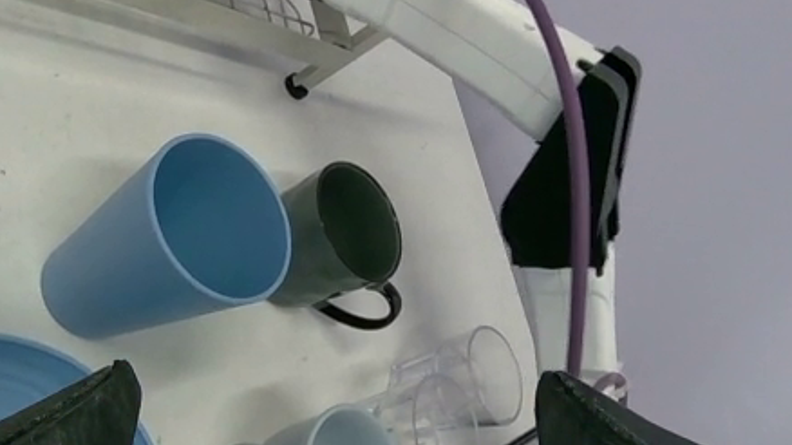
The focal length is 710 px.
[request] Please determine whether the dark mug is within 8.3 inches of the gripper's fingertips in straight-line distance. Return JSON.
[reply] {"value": false}
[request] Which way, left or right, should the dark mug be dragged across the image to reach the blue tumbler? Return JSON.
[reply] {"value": "left"}
